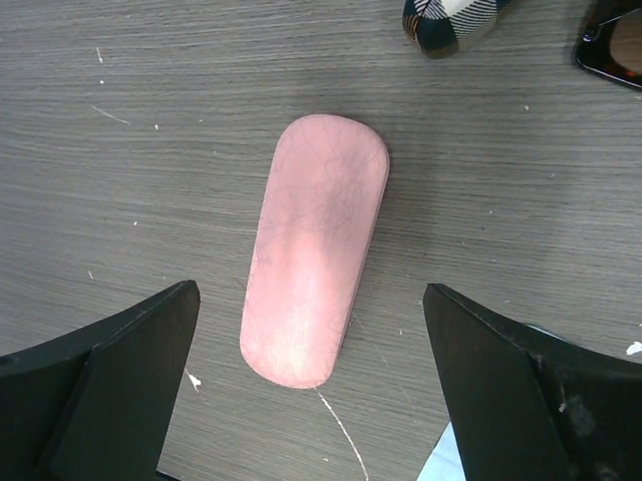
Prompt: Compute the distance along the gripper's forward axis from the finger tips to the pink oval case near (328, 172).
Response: about 7.2 centimeters

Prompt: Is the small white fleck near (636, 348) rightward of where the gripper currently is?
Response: yes

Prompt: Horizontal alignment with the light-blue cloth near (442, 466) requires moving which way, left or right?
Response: right

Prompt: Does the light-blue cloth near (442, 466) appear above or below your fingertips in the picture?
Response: below

